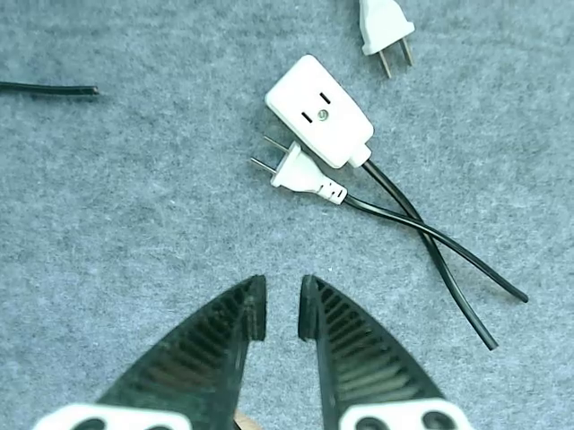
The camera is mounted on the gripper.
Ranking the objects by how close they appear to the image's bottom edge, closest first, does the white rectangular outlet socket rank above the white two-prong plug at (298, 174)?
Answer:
no
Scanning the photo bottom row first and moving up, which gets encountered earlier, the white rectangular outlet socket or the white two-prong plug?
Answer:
the white two-prong plug
